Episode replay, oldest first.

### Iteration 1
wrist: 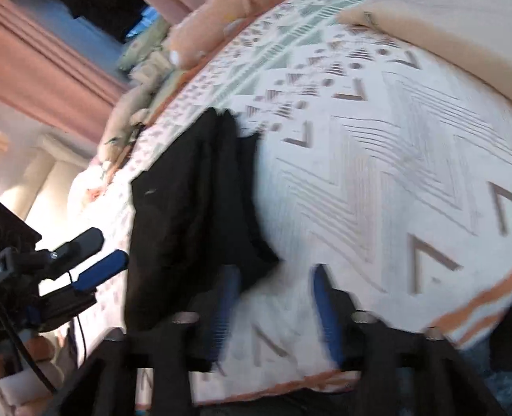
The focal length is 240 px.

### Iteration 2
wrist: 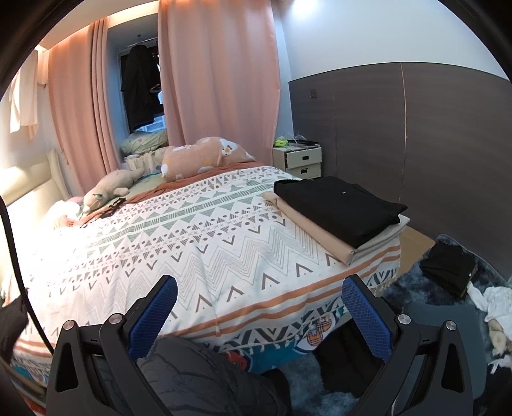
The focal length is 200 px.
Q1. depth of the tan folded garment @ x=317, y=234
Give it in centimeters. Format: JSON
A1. {"answer_cm": 49.4}

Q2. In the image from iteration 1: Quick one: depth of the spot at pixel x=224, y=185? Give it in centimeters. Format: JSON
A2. {"answer_cm": 29.4}

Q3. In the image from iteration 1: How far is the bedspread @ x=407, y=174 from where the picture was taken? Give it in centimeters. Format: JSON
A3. {"answer_cm": 16.4}

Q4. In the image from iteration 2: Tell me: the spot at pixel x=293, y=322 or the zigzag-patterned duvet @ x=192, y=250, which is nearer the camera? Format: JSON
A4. {"answer": "spot at pixel x=293, y=322"}

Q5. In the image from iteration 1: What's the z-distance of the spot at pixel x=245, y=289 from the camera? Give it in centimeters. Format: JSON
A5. {"answer_cm": 22.3}

